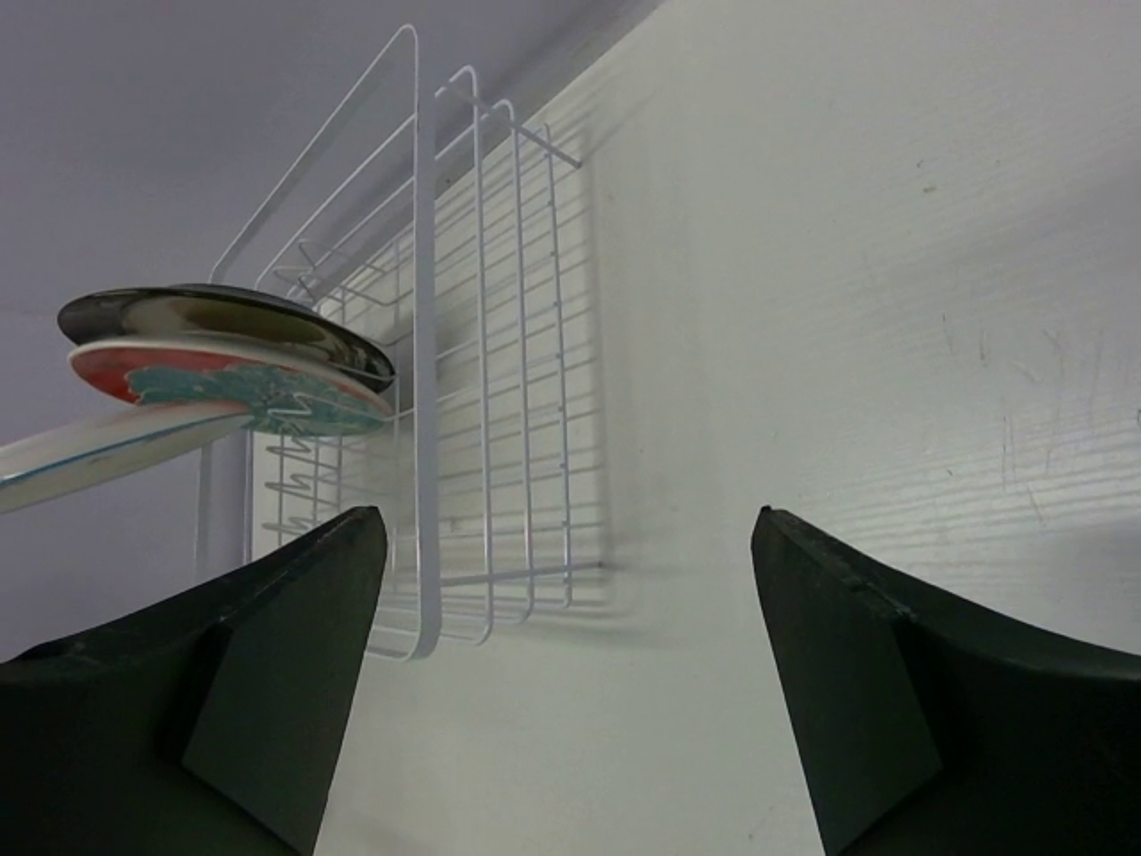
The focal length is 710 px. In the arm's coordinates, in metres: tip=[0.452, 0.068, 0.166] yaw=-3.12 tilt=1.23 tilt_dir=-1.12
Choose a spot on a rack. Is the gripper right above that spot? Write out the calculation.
Rack: pixel (480, 355)
Spot straight below the gripper: (910, 532)
Gap right in the picture ≈ -0.271 m
Gap up in the picture ≈ 0.124 m
Picture right, in the arm's axes = (cos(yaw), sin(yaw)) = (cos(-3.12), sin(-3.12)) = (-1.000, -0.022)
Picture up, in the arm's axes = (-sin(yaw), cos(yaw)) = (0.022, -1.000)
Move = gap right × picture right + gap up × picture up = -0.271 × (-1.000, -0.022) + 0.124 × (0.022, -1.000) = (0.274, -0.118) m
Target = tip + move = (0.452, 0.068) + (0.274, -0.118) = (0.726, -0.050) m
Distance to move = √(0.274² + (-0.118)²) = 0.298 m
Lined up (within 0.02 m)? 0.298 ≥ 0.02, so no
